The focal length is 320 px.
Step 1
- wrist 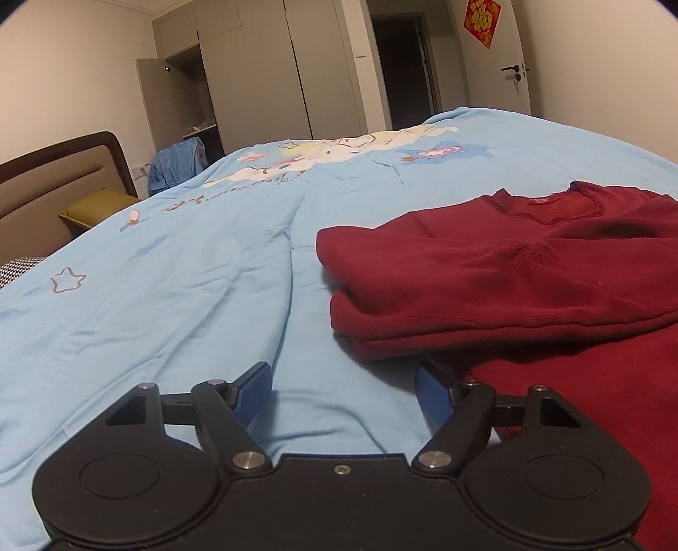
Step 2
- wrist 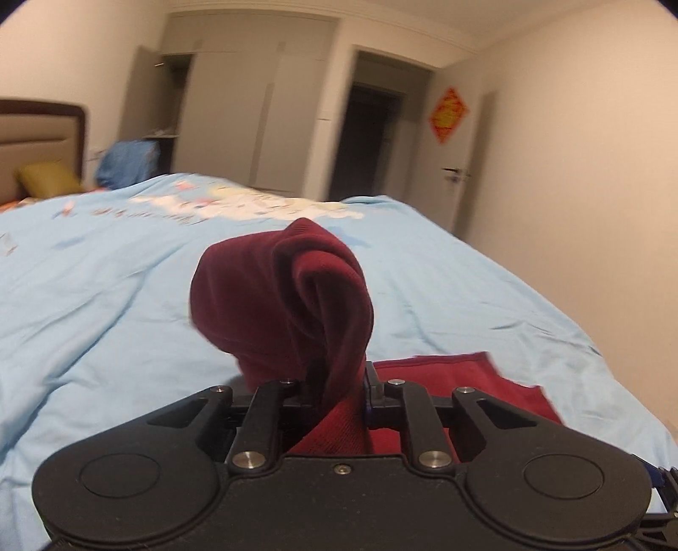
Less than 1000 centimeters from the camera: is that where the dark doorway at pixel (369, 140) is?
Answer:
Yes.
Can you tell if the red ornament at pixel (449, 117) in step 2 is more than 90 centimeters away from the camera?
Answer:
Yes.
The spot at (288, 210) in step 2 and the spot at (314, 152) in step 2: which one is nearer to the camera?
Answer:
The spot at (288, 210) in step 2.
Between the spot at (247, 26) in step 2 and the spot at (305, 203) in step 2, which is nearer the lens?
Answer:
The spot at (305, 203) in step 2.
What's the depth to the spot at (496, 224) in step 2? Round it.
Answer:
226 centimeters.
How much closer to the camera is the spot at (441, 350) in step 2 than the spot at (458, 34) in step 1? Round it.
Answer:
160 centimeters.
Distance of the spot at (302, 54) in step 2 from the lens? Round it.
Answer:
237 centimeters.
